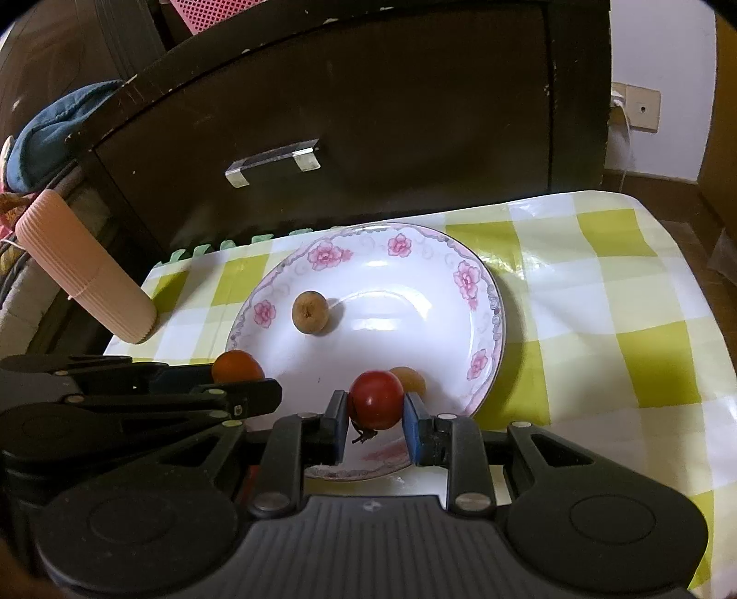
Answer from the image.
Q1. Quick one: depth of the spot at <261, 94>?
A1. 21.7 cm

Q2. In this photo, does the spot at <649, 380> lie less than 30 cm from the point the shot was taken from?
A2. yes

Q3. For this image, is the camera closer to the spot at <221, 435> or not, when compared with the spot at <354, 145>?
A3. yes

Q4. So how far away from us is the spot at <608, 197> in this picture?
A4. 22.5 cm

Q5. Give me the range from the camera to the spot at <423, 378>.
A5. 19.0 cm

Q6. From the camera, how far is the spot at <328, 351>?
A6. 23.4 cm

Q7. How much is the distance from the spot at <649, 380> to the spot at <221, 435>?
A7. 21.9 cm

